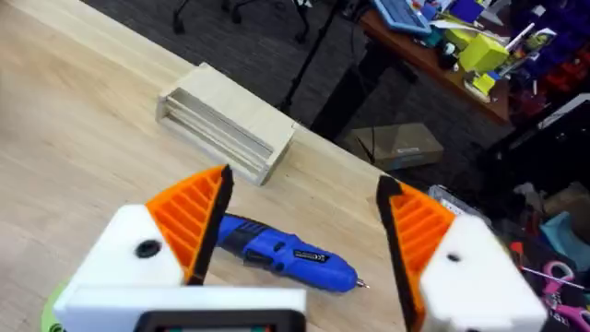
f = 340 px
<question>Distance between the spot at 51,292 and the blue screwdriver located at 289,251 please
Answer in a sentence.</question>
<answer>The segment joining the spot at 51,292 and the blue screwdriver located at 289,251 has a length of 9.7 in.</answer>
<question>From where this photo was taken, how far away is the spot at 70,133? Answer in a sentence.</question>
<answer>The distance from the camera to the spot at 70,133 is 17.1 in.</answer>
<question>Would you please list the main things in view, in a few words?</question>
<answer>Gripper fingers, blue tool, wooden box, table, cardboard box, cluttered desk, pink-handled scissors</answer>
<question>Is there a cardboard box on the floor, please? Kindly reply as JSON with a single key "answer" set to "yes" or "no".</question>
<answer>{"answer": "yes"}</answer>
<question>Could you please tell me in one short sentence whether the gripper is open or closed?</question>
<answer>The gripper is open.</answer>
